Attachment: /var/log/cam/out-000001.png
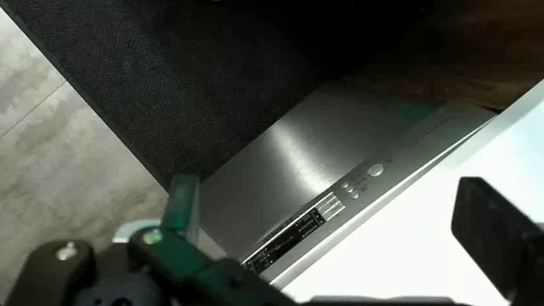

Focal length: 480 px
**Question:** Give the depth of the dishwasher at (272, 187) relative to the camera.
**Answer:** Approximately 34 in

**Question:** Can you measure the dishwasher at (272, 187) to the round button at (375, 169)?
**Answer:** Approximately 11 in

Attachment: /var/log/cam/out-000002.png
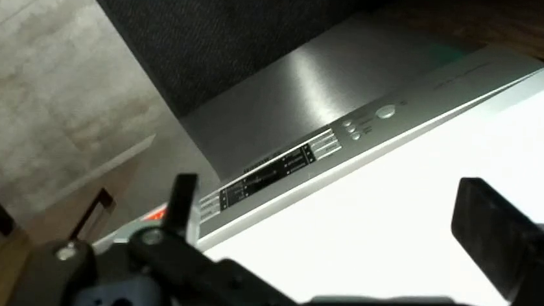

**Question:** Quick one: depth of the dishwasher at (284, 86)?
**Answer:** Approximately 35 in

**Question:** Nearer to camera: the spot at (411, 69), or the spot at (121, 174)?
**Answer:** The spot at (411, 69)

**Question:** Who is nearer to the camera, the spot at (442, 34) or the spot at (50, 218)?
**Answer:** The spot at (442, 34)

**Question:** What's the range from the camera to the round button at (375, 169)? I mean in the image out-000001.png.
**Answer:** Approximately 25 in

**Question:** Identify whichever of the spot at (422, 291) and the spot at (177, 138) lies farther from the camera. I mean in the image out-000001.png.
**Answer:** The spot at (177, 138)

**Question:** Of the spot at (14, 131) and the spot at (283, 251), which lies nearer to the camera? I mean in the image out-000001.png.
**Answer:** The spot at (283, 251)

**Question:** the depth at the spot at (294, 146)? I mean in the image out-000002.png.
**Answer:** Approximately 22 in

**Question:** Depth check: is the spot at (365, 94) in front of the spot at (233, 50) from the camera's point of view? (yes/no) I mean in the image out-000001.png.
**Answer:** Yes

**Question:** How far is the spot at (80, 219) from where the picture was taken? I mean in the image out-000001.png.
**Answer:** Approximately 59 in

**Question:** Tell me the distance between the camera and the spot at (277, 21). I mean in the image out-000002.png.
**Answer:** Approximately 52 in

